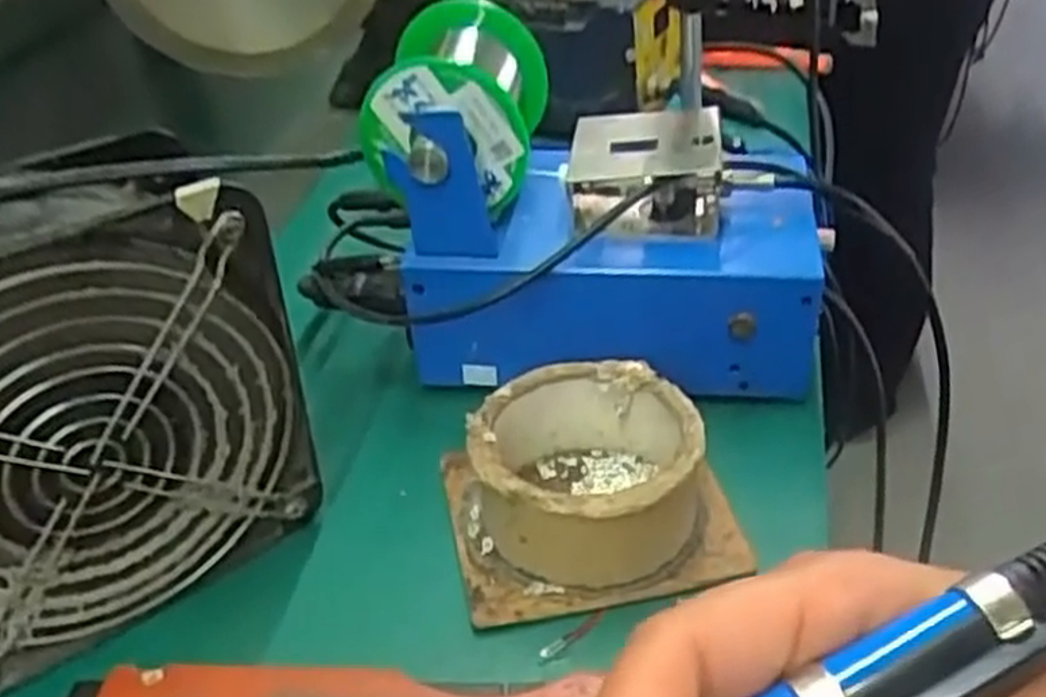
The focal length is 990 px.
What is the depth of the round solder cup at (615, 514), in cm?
38.3
